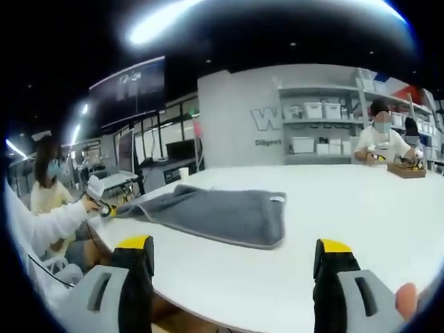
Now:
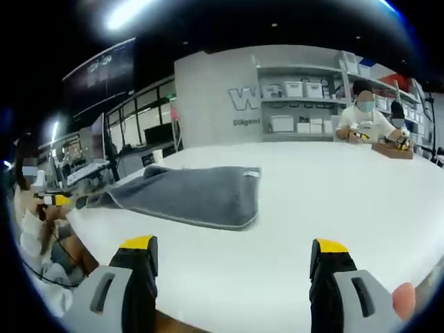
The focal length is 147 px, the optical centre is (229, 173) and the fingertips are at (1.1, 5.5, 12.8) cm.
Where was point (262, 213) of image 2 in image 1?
[289, 235]
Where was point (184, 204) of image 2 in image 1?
[214, 223]
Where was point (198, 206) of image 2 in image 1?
[228, 225]
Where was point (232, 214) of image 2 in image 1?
[260, 235]
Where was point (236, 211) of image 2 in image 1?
[265, 233]
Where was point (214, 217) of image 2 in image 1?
[243, 236]
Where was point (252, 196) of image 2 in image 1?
[279, 220]
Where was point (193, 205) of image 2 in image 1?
[223, 224]
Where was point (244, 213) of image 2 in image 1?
[272, 234]
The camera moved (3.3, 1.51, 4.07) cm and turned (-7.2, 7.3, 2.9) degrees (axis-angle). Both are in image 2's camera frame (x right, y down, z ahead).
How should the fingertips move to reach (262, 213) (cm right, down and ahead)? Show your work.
Same point in image 1: (289, 235)
Lens distortion: too large to triangulate
Estimated depth ≈ 29.8 cm
Right of the camera ≈ 6.8 cm
Down from the camera ≈ 8.5 cm
From the fingertips = (right, down, depth) - fingertips = (6.8, 8.5, 29.8) - (1.1, 5.5, 12.8) = (5.7, 3.0, 17.0) cm
Would closing now pinch that exact spot? no
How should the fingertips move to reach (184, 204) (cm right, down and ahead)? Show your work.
Same point in image 1: (214, 223)
Lens distortion: too large to triangulate
Estimated depth ≈ 35.5 cm
Right of the camera ≈ -11.6 cm
Down from the camera ≈ 7.9 cm
From the fingertips = (right, down, depth) - fingertips = (-11.6, 7.9, 35.5) - (1.1, 5.5, 12.8) = (-12.7, 2.4, 22.7) cm
Would closing now pinch that exact spot? no
